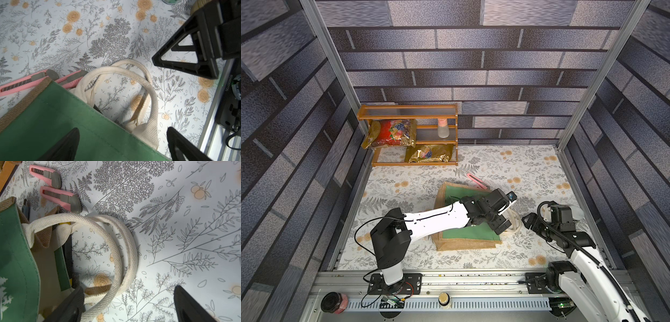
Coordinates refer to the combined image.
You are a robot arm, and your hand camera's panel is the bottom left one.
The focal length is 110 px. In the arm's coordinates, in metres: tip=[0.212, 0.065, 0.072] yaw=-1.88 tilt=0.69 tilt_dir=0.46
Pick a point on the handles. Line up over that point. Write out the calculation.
Handles: pixel (113, 245)
Going straight down, the gripper lands at: (152, 269)
Error right in the picture ~ -0.056 m
Error up in the picture ~ 0.026 m
Picture right, in the arm's axes = (cos(yaw), sin(yaw)) = (cos(-1.88), sin(-1.88)) = (-0.304, -0.953)
Picture up, in the arm's axes = (-sin(yaw), cos(yaw)) = (0.953, -0.304)
Move = error right * picture right + error up * picture up = -0.056 * (-0.304, -0.953) + 0.026 * (0.953, -0.304) = (0.042, 0.045) m
Target = tip + move = (0.212, 0.065) + (0.042, 0.045) = (0.254, 0.110) m
Distance to move = sqrt(0.042**2 + 0.045**2) = 0.062 m
Lined up already (within 0.02 m)? 0.062 >= 0.02, so no
